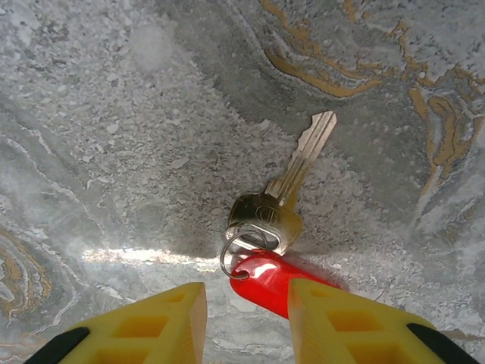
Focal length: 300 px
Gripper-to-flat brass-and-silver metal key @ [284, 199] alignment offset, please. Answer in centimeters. right 1.3 cm / up 2.5 cm
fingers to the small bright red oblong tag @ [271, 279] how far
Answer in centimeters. approx. 1.5 cm
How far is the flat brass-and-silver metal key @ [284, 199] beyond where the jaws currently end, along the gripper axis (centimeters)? approx. 1.8 cm
